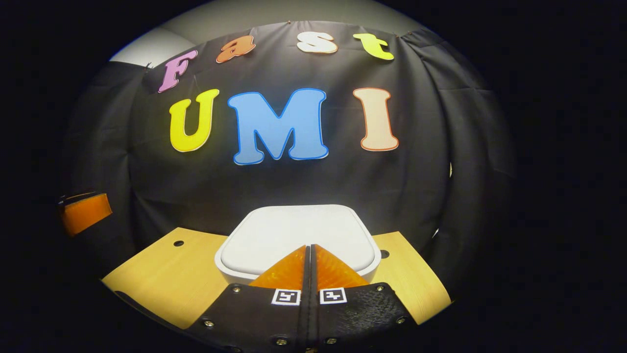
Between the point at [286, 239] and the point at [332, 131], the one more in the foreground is the point at [286, 239].
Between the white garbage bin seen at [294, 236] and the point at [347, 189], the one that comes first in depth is the white garbage bin seen at [294, 236].
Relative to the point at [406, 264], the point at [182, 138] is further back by 70 mm.
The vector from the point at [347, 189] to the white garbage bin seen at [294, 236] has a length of 395 mm.
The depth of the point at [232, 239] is 176 mm.
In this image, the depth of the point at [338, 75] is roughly 452 mm.
